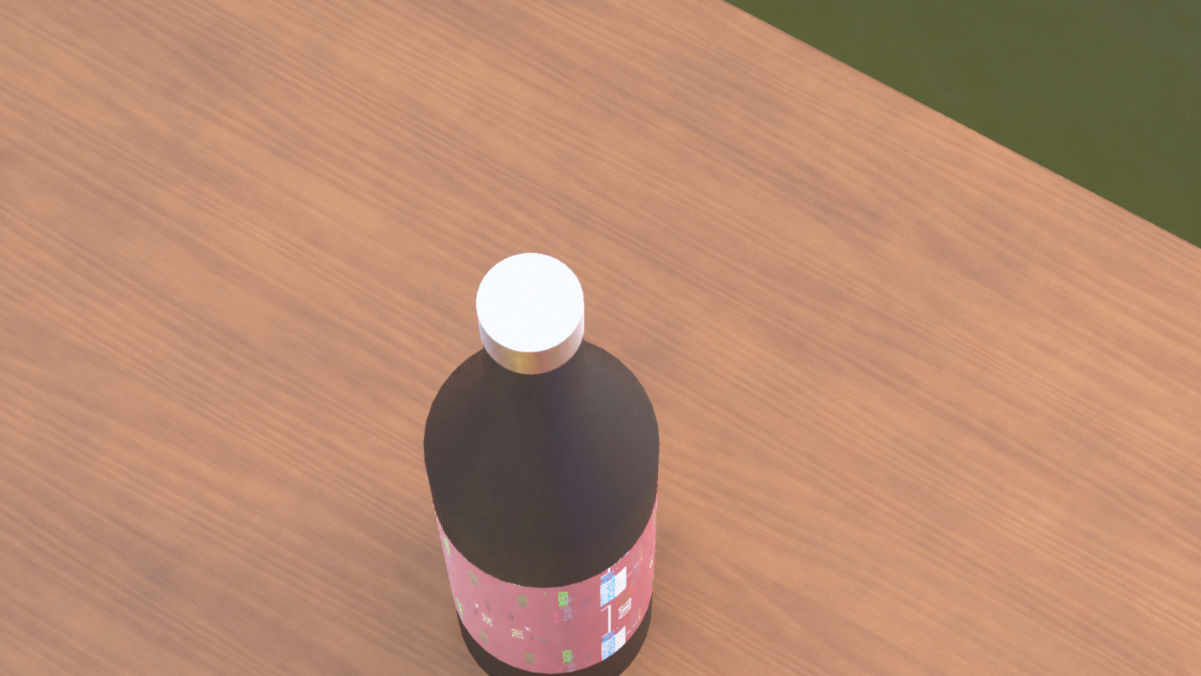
Along the camera's viewing axis, the spot at (x=454, y=572) is 0.874 metres out.
The distance between the lens and the bottle at (x=545, y=484) is 0.773 metres.
The distance from the camera to the spot at (x=574, y=337) is 0.706 metres.
The distance from the camera to the spot at (x=300, y=271) is 1.037 metres.
